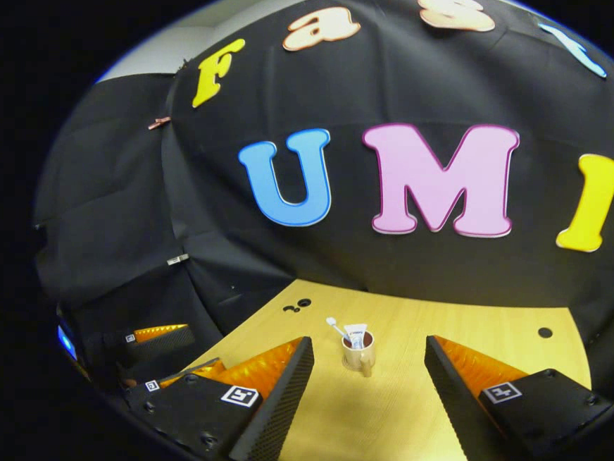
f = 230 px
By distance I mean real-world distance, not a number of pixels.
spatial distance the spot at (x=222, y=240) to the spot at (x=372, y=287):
65.9 centimeters.
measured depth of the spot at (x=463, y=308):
56.0 centimeters.
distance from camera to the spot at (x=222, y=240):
95.1 centimeters.
